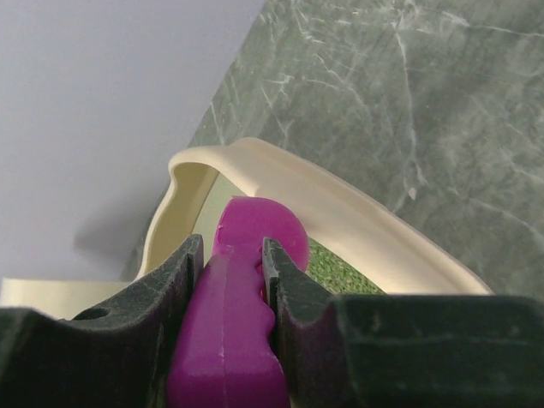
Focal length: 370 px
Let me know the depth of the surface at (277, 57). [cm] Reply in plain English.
The camera is 52.3 centimeters from the surface at (277, 57).
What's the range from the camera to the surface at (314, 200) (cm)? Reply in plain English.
Roughly 29.0 centimeters from the viewpoint.
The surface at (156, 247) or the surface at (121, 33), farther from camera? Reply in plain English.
The surface at (121, 33) is further away.
